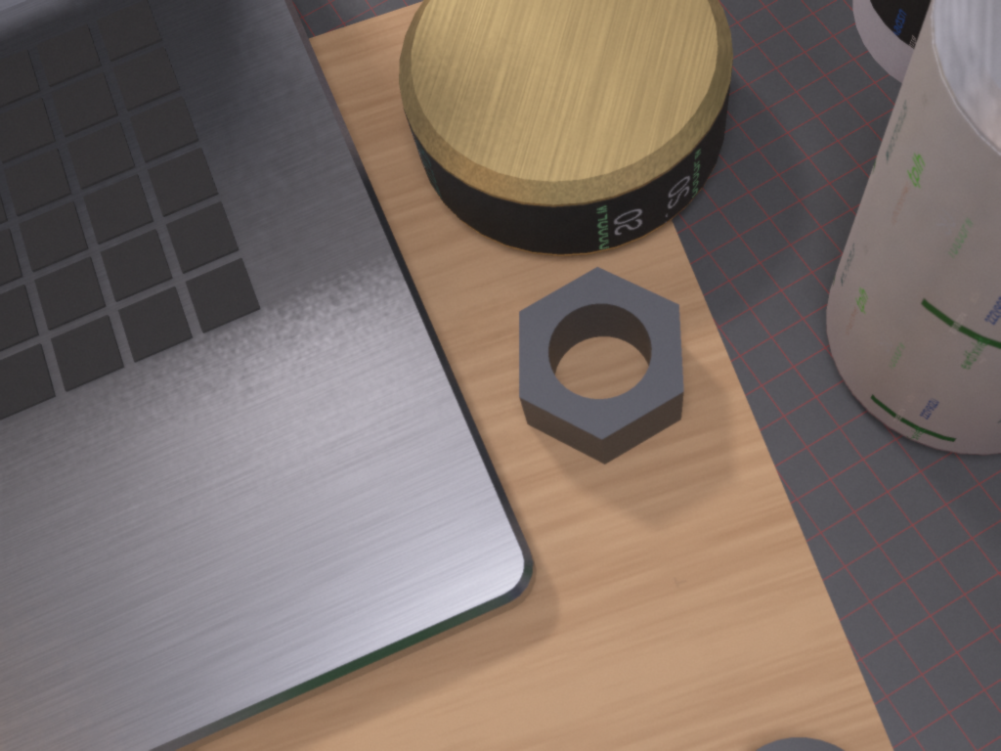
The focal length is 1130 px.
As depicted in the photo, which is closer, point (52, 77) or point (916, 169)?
point (916, 169)

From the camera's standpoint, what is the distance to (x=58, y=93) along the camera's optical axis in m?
0.326

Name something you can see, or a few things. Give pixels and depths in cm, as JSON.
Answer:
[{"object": "nut", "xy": [587, 319], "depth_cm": 28.1}]

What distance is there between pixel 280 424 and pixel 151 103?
0.108 m

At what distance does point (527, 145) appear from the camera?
27.5cm

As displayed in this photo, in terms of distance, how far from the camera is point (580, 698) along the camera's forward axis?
26.0cm

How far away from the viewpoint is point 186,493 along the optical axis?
0.910 feet

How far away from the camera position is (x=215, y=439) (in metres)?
0.282

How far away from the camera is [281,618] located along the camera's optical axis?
263mm

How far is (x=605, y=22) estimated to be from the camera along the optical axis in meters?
0.285

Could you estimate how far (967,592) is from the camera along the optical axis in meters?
0.259

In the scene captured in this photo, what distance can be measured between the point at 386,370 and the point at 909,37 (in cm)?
16.0

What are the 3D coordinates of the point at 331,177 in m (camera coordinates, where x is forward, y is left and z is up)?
(0.306, 0.045, 0.053)

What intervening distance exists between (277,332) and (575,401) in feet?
0.265

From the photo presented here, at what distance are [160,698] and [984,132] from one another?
0.207m

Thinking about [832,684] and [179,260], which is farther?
[179,260]

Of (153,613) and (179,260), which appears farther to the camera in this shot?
(179,260)

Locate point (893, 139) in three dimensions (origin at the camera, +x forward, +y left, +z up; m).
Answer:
(0.205, -0.071, 0.043)
